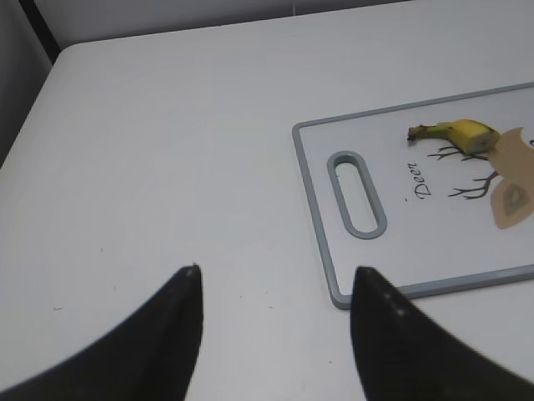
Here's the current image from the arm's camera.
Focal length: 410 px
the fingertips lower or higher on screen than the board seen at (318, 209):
Lower.
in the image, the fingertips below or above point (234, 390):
Above.
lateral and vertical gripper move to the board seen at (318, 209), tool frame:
Right by 44 millimeters / down by 89 millimeters.
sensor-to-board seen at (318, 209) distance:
404 millimeters.
